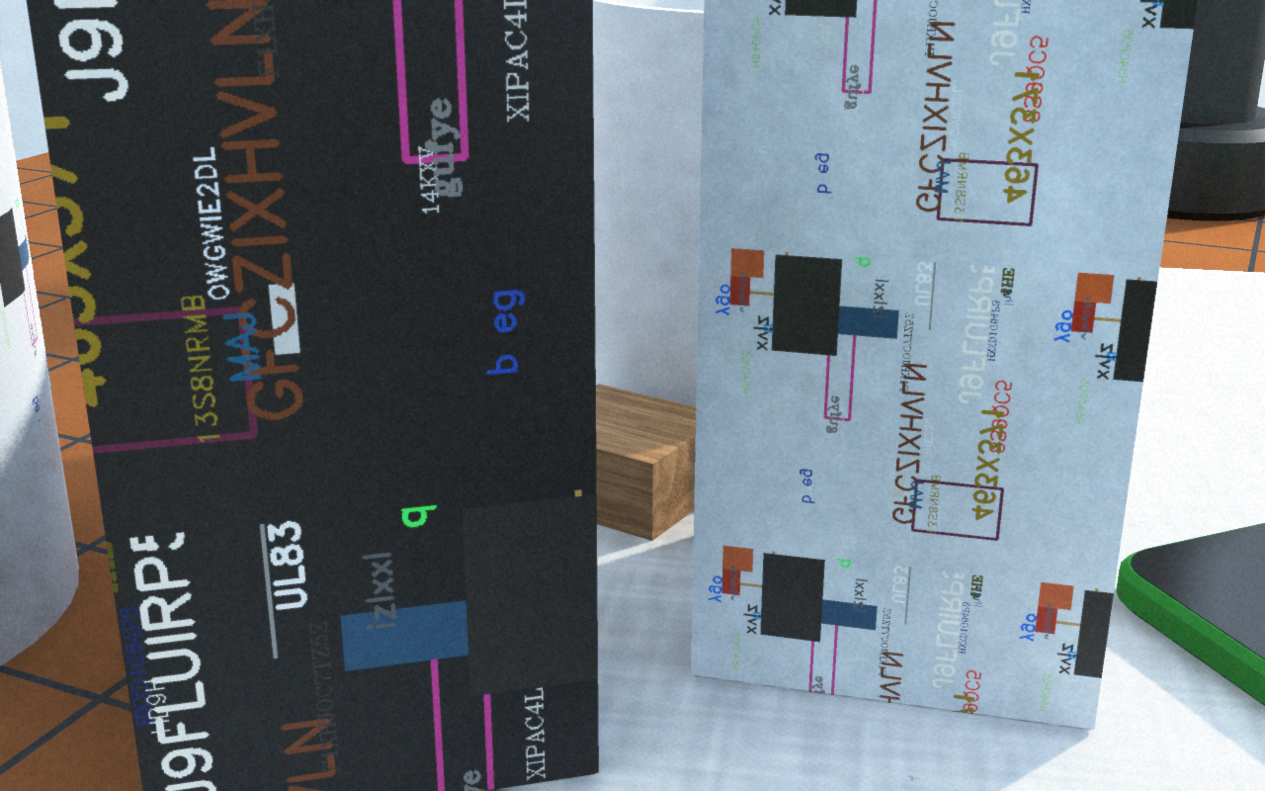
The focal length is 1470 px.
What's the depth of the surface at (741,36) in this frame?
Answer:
It's 222 mm away.
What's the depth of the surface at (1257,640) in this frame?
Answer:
It's 263 mm away.
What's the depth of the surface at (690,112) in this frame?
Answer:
It's 318 mm away.
